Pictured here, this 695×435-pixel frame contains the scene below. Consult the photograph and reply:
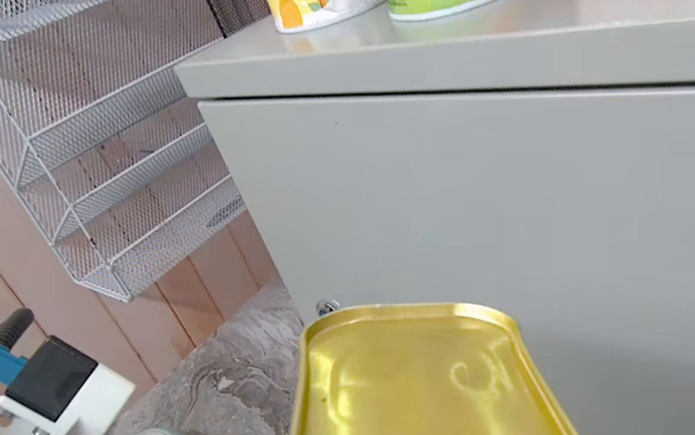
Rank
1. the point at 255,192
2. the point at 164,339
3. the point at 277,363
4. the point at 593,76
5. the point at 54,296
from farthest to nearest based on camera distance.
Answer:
the point at 164,339, the point at 54,296, the point at 277,363, the point at 255,192, the point at 593,76

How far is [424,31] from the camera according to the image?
27.1 cm

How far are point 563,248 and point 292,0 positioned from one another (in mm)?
194

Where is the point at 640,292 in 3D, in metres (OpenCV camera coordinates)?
(0.128, 0.030, 0.242)

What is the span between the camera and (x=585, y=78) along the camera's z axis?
8.36 inches

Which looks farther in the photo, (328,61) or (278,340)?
(278,340)

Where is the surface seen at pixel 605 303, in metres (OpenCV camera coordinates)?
(0.120, 0.037, 0.259)

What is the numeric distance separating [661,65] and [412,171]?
13.5 centimetres

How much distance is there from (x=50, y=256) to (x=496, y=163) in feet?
2.105

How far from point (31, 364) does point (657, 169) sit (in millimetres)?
283

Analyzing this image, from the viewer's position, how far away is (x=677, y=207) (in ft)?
0.692

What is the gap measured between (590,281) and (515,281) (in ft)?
0.141

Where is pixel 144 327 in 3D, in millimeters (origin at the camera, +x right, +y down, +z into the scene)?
(-257, 140, 836)

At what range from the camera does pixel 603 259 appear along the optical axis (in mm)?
248

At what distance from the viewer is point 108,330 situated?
0.807 metres

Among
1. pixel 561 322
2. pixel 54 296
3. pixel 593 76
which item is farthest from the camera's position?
pixel 54 296

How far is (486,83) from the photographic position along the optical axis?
24.4 centimetres

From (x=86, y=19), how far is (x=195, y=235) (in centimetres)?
24.9

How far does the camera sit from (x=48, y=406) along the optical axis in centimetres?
29.2

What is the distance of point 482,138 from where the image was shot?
261mm

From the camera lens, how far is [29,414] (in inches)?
11.47

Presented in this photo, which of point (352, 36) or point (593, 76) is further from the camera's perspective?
point (352, 36)
